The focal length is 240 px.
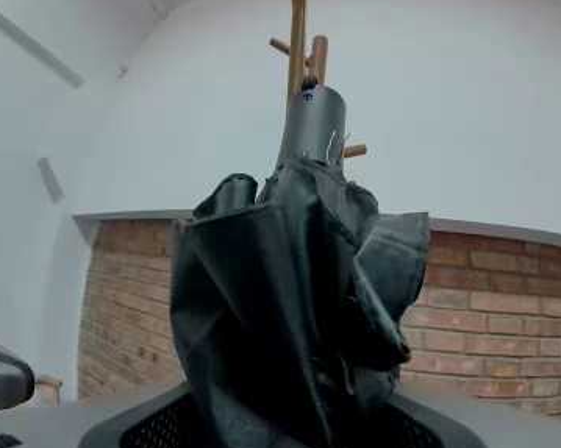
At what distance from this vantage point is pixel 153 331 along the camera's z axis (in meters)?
0.762

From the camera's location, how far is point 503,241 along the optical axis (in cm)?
51.6

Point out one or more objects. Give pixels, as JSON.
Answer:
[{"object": "umbrella", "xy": [282, 311]}, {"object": "coat stand", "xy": [299, 14]}]

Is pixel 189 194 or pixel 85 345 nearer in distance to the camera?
pixel 189 194

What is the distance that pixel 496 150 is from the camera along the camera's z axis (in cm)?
48.2

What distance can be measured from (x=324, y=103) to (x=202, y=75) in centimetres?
104.6

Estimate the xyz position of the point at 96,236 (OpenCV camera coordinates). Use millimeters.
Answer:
(-950, 40, 1054)

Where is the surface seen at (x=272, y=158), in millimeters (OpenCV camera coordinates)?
(-22, -185, 662)

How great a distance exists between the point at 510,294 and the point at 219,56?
4.465 feet

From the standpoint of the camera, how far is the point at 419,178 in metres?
0.519

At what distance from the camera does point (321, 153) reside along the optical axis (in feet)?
0.360

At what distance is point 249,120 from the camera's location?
74.0 centimetres

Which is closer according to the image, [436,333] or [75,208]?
[436,333]

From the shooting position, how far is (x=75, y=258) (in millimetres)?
951

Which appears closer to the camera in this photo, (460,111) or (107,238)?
(460,111)

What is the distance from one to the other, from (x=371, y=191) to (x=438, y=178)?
0.560 ft

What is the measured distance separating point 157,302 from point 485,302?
41.99 inches

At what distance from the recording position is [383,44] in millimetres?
706
